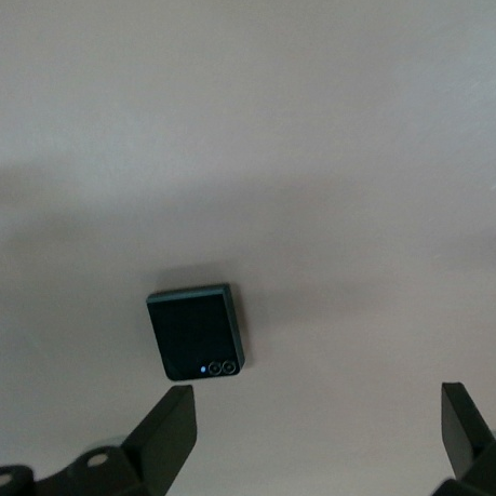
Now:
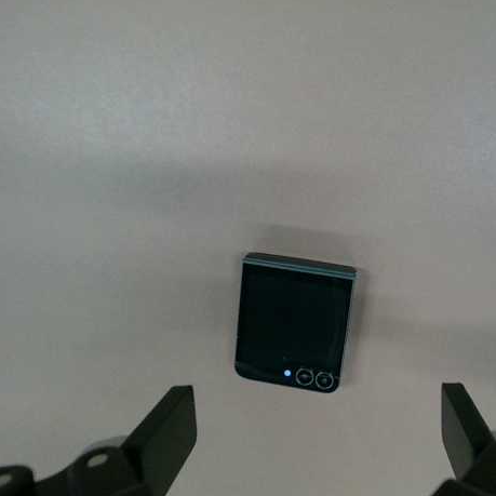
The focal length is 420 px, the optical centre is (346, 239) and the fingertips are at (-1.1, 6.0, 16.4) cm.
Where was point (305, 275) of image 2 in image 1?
[193, 299]
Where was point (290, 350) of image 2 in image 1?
[200, 353]
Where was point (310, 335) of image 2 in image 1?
[209, 339]
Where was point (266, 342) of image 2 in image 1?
[181, 352]
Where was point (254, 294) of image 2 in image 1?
[163, 322]
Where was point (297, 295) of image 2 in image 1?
[191, 314]
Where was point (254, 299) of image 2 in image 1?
[162, 325]
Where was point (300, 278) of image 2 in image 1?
[191, 302]
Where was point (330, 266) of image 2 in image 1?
[209, 287]
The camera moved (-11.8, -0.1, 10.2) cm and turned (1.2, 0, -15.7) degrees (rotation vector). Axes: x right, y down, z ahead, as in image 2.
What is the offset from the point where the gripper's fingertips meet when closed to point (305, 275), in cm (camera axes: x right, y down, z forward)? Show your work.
Same point in image 1: (193, 299)
Lens distortion: small
With the camera's turn undone = (193, 299) rotated by (-1.2, 0, 15.7) degrees = (181, 264)
Disparity in x = 181 - 305 = -124 px
Pixels from centre = 181 - 346 = -165 px
Depth = (focal length * move right - pixels from centre * move ahead) / disparity = (420 * (-11.8) - (-165) * 10.2) / (-124) = (-4956 - (-1683)) / (-124) = -3273 / (-124) = 26.4 cm
Right of the camera = (x - centre x) * depth / focal length = (305 - 346) * 26.4 / 420 = -2.6 cm
Down from the camera = (y - centre y) * depth / focal length = (275 - 239) * 26.4 / 420 = 2.3 cm
Offset = (right, down, depth) - fingertips = (-2.6, 2.3, 26.4) - (-1.1, 6.0, 16.4) = (-1.5, -3.7, 10.0) cm
Would closing now pinch that exact spot? no
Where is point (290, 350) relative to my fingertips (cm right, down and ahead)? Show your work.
Same point in image 1: (200, 353)
Lens distortion: small
With the camera's turn undone = (200, 353) rotated by (-1.2, 0, 15.7) degrees = (173, 318)
Disparity in x = 173 - 290 = -117 px
Pixels from centre = 173 - 346 = -173 px
Depth = (focal length * move right - pixels from centre * move ahead) / disparity = (420 * (-11.8) - (-173) * 10.2) / (-117) = (-4956 - (-1764.6)) / (-117) = -3191.4 / (-117) = 27.3 cm
Right of the camera = (x - centre x) * depth / focal length = (290 - 346) * 27.3 / 420 = -3.6 cm
Down from the camera = (y - centre y) * depth / focal length = (350 - 239) * 27.3 / 420 = 7.2 cm
Offset = (right, down, depth) - fingertips = (-3.6, 7.2, 27.3) - (-1.1, 6.0, 16.4) = (-2.5, 1.2, 10.9) cm
Would closing now pinch that exact spot? no
